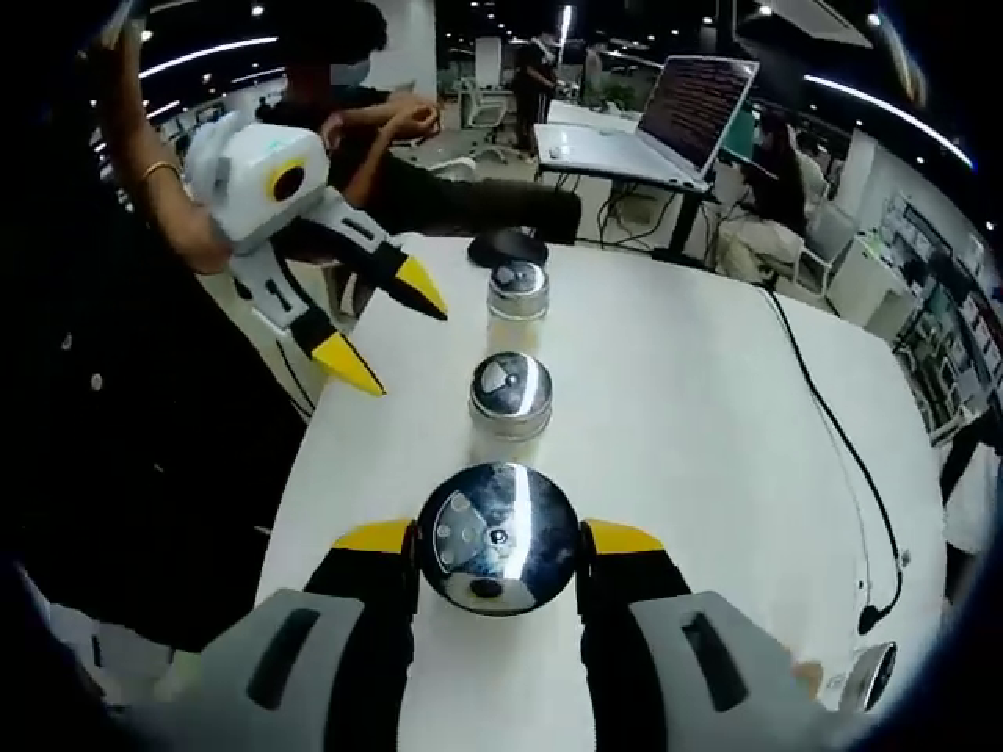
Input: Could you tell me the width of the shiny cap at x=510, y=387, in millimetres?
Output: 45 mm, roughly.
Input: Can you tell how far the lid at x=499, y=539 is from the camera, in millimetres?
Output: 97 mm, roughly.
Input: dist the lid at x=499, y=539 to the shiny cap at x=510, y=387, in millimetres?
Output: Around 96 mm.
